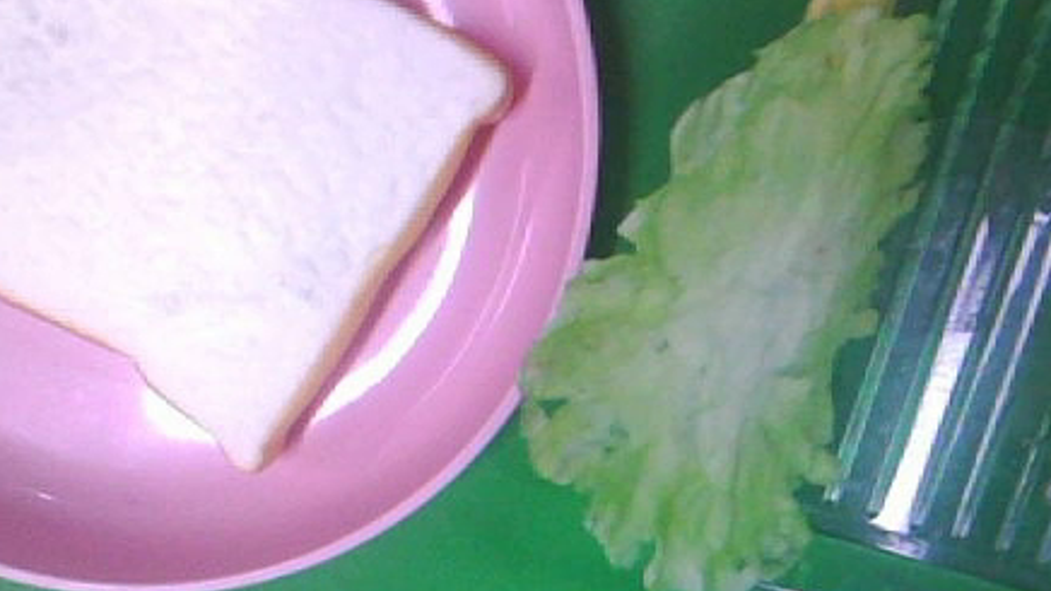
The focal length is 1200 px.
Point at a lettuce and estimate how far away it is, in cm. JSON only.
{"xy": [680, 367], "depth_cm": 22.1}
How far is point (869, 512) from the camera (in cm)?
29.5
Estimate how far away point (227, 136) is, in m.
0.258
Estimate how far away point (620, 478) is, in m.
0.222
